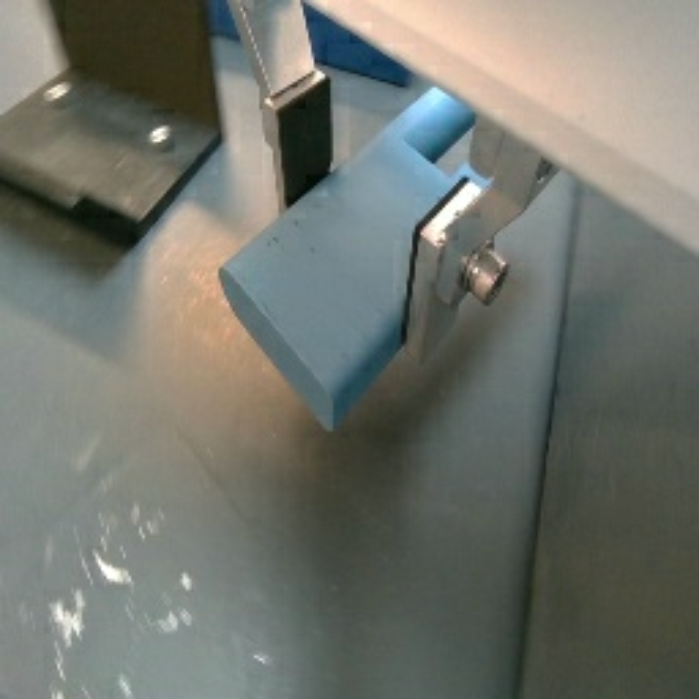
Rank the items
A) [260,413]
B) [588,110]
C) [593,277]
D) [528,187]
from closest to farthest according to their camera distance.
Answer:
[588,110] → [528,187] → [260,413] → [593,277]

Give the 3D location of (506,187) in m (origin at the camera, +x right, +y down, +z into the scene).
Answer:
(0.041, -0.031, 0.106)

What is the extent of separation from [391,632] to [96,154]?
0.782 ft

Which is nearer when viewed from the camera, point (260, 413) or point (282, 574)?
point (282, 574)

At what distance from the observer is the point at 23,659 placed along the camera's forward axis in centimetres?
12.9

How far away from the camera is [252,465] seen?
0.534ft

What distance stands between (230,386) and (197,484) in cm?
3.4

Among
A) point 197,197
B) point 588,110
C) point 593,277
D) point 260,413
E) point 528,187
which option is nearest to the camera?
point 588,110

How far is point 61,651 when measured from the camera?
0.13 meters

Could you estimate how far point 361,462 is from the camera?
16.6 cm

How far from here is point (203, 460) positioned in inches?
6.42

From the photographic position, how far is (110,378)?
17.8 cm

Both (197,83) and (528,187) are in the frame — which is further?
(197,83)

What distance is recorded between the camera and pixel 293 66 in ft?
0.45

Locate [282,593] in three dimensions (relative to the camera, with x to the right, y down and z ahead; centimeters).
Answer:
(-2.0, 6.1, 14.2)

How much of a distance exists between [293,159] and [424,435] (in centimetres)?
9.5

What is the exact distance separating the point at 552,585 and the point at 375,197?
11.4 cm

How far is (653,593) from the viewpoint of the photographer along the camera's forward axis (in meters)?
0.12

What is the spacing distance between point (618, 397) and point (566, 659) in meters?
0.07

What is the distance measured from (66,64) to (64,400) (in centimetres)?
19.8

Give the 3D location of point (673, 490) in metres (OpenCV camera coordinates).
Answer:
(0.099, 0.031, 0.125)

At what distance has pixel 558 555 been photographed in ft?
0.46

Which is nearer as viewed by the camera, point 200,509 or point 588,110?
point 588,110
